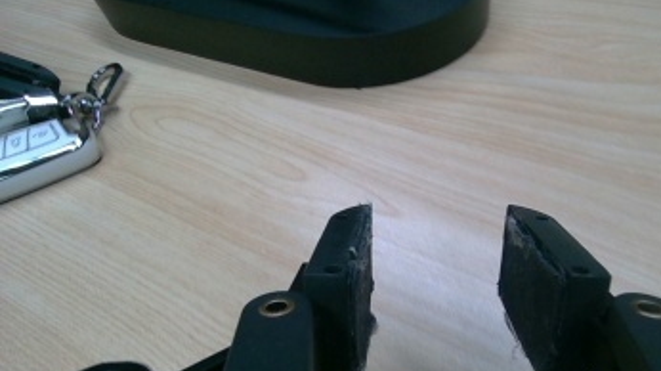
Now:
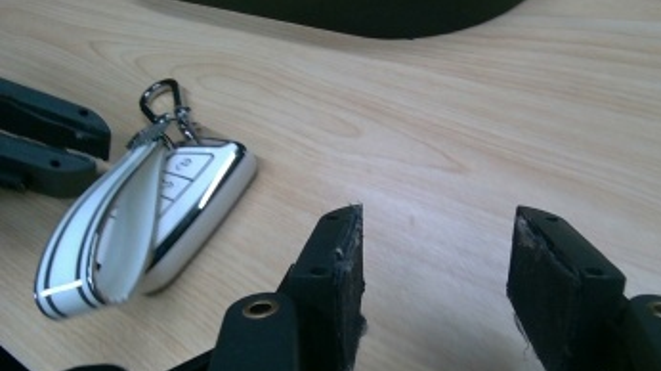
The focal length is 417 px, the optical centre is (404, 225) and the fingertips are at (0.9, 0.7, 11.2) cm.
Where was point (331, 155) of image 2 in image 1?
[277, 198]
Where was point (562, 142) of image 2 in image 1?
[486, 189]
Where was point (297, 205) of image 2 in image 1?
[242, 245]
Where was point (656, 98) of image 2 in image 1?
[569, 150]
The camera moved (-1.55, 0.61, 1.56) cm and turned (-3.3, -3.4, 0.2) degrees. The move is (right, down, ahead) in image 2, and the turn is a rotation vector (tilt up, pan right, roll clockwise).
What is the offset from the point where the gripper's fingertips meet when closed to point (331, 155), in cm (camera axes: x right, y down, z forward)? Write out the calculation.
Same point in image 1: (277, 198)
Lens distortion: small
Corrected for the turn = (277, 198) rotated by (3.3, 3.4, -0.2) degrees = (303, 175)
Shift in x = 303 - 331 = -28 px
Pixels from centre = 303 - 404 = -101 px
Depth = (focal length * move right - pixels from centre * move ahead) / shift = (417 * (-1.55) - (-101) * 1.56) / (-28) = (-646.35 - (-157.56)) / (-28) = -488.79 / (-28) = 17.5 cm
Right of the camera = (x - centre x) * depth / focal length = (331 - 404) * 17.5 / 417 = -3.1 cm
Down from the camera = (y - centre y) * depth / focal length = (155 - 225) * 17.5 / 417 = -2.9 cm
Offset = (right, down, depth) - fingertips = (-3.1, -2.9, 17.5) - (0.9, 0.7, 11.2) = (-4.0, -3.6, 6.3) cm
If I closed now, would that point be between the fingertips? no
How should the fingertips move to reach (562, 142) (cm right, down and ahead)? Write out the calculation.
Same point in image 1: (486, 189)
Lens distortion: small
Corrected for the turn = (486, 189) rotated by (3.3, 3.4, -0.2) degrees = (513, 164)
Shift in x = 513 - 562 = -49 px
Pixels from centre = 513 - 404 = 109 px
Depth = (focal length * move right - pixels from centre * move ahead) / shift = (417 * (-1.55) - 109 * 1.56) / (-49) = (-646.35 - 170.04) / (-49) = -816.39 / (-49) = 16.7 cm
Right of the camera = (x - centre x) * depth / focal length = (562 - 404) * 16.7 / 417 = 6.3 cm
Down from the camera = (y - centre y) * depth / focal length = (142 - 225) * 16.7 / 417 = -3.3 cm
Offset = (right, down, depth) - fingertips = (6.3, -3.3, 16.7) - (0.9, 0.7, 11.2) = (5.4, -4.0, 5.5) cm
If I closed now, would that point be between the fingertips? no
